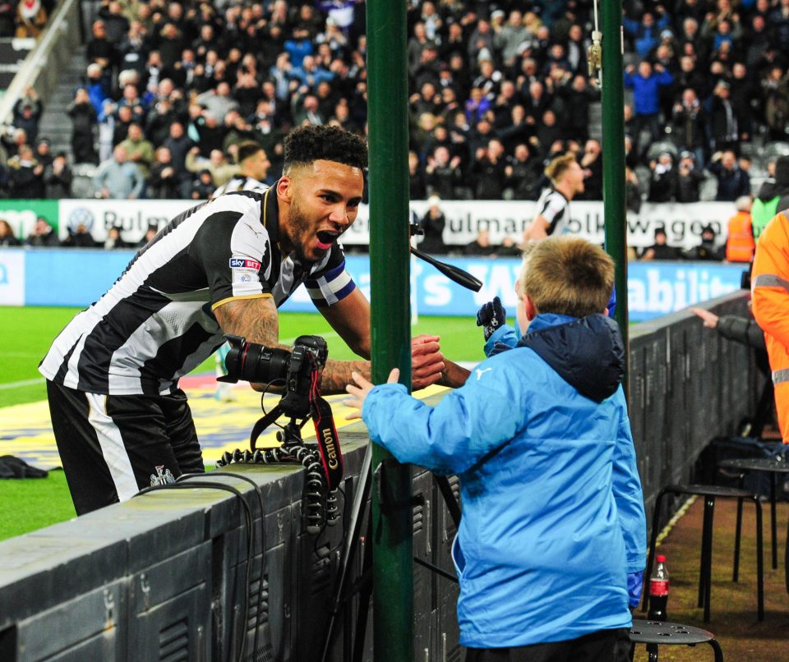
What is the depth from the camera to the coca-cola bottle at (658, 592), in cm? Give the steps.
Edge pixels: (660, 554), (656, 620)
True size across the line of sight ≈ 24.7 cm
Apparent size = √((660 − 656)² + (620 − 554)²) = 66 px
Focal length ≈ 1390 px
Depth = focal length × true size ÷ apparent size = 1390 × 24.7 ÷ 66 = 520.2 cm
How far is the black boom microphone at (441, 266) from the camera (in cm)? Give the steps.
Edge pixels: (409, 229), (479, 291)
True size across the line of sight ≈ 27.3 cm
Apparent size = √((479 − 409)² + (291 − 229)²) = 94 px
Depth = focal length × true size ÷ apparent size = 1390 × 27.3 ÷ 94 = 403.7 cm
